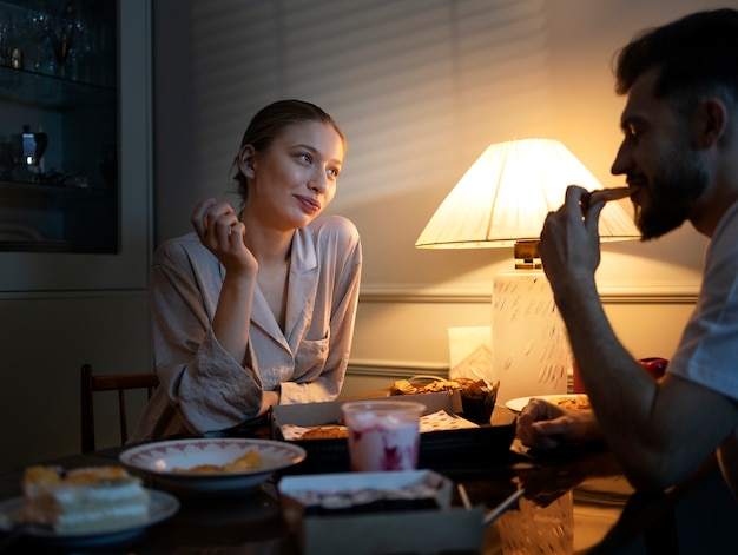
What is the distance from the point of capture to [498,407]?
1607mm

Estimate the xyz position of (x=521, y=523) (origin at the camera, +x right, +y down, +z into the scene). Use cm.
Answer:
(18, 29, 91)

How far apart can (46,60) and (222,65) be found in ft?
1.92

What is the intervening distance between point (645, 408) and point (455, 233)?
81 cm

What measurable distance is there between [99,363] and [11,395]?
315 mm

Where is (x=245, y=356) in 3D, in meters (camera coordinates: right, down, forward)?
(-0.24, 0.16, 1.53)

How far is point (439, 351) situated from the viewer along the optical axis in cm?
224

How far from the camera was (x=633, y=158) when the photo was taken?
126cm

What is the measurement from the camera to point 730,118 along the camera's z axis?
1144 mm

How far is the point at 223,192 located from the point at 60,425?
95 cm

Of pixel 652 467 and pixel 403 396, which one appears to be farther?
pixel 403 396

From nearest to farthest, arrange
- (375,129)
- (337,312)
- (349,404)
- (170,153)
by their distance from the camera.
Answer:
(349,404), (337,312), (375,129), (170,153)

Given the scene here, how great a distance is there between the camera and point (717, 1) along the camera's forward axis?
1816 millimetres

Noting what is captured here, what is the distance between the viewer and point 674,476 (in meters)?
1.00

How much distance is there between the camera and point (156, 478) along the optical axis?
3.33ft

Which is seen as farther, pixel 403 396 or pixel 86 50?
pixel 86 50

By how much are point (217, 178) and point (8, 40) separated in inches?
31.0

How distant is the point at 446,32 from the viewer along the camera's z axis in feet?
7.20

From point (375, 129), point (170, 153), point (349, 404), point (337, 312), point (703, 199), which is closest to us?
point (349, 404)

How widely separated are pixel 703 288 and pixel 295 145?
3.23 ft

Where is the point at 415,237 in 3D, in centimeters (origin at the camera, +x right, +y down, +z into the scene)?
(13, -12, 226)

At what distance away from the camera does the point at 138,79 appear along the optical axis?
2834mm

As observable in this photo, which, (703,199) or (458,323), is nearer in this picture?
(703,199)
